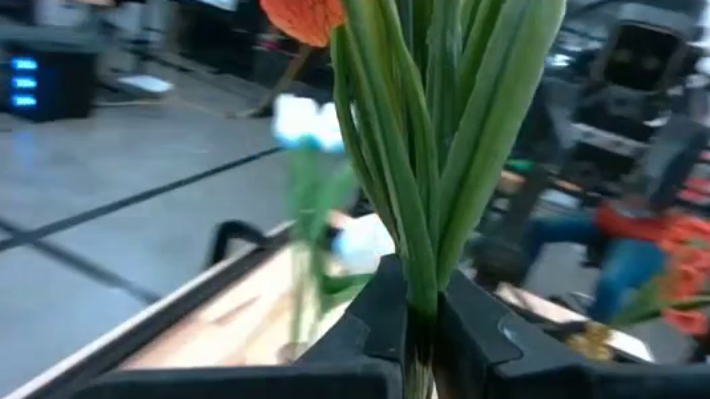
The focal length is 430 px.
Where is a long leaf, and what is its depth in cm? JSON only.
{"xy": [535, 7], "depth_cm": 7.7}
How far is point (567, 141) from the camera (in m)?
0.259
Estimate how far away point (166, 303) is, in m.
0.539
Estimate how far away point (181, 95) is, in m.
4.539
